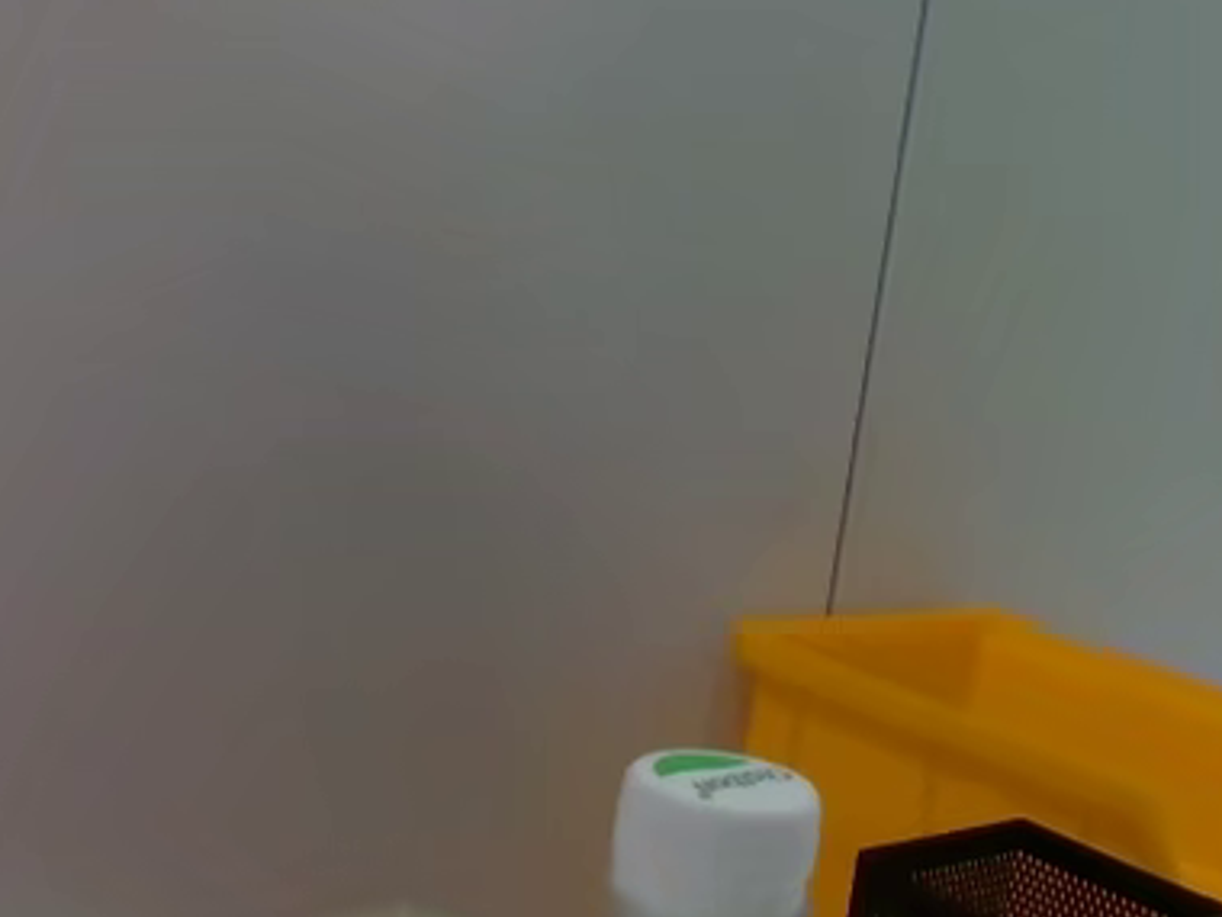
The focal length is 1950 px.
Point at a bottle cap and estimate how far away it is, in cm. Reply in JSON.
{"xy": [712, 822], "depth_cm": 29.9}
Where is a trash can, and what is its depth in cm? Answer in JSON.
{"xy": [1091, 725], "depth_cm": 73.0}
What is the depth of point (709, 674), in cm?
68.4
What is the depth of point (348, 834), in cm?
57.7
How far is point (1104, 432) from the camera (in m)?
0.859
